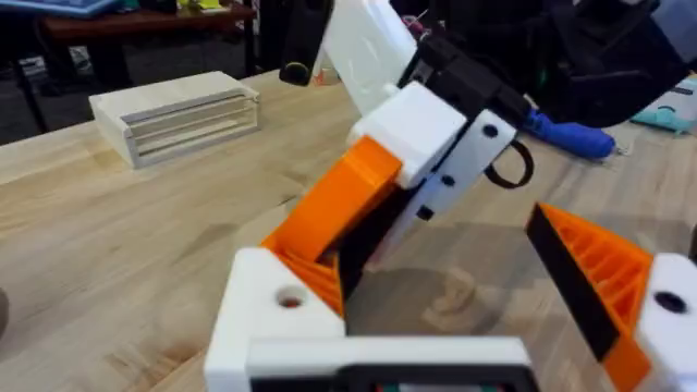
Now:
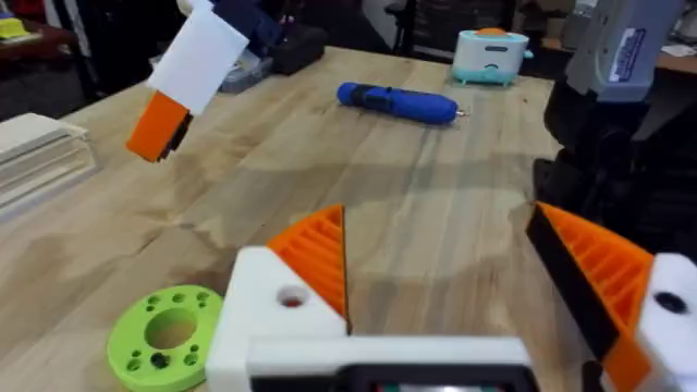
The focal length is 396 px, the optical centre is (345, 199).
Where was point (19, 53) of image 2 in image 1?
[208, 22]
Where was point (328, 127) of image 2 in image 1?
hidden
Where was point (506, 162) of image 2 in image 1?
[662, 219]
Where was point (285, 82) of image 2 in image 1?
hidden
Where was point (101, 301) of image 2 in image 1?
[243, 236]
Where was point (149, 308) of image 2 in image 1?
hidden
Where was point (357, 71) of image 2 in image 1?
hidden
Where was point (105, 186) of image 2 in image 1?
[261, 144]
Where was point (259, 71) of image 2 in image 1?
hidden
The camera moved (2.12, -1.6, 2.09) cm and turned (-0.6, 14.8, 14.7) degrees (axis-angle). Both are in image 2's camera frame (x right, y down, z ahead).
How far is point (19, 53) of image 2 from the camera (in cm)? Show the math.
In image 1: (208, 22)
Lens distortion: small
With the camera's turn undone = (208, 22) rotated by (0.6, -14.8, -14.7) degrees = (28, 51)
Disparity in x = 28 − 19 = 9 px, too small to triangulate
Depth by eye ≈ 122.4 cm
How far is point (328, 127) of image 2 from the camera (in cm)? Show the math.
In image 1: hidden, so can't triangulate
Depth by eye ≈ 62.9 cm
